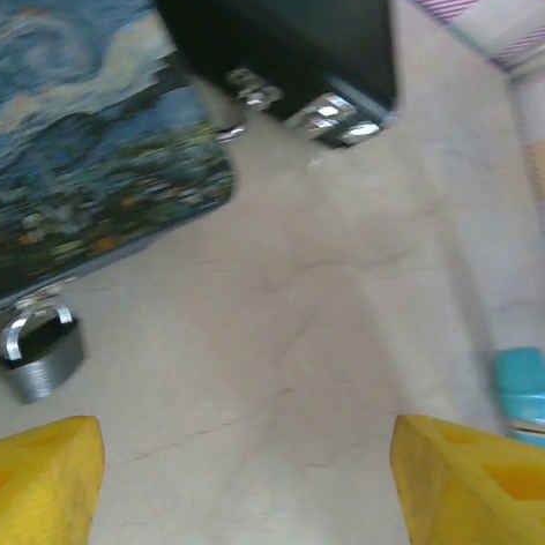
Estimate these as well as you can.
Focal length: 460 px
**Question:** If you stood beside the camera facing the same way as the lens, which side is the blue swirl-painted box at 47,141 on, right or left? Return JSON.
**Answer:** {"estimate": "left"}

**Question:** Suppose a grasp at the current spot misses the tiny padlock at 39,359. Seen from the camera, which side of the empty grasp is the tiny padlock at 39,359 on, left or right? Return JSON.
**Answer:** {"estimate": "left"}

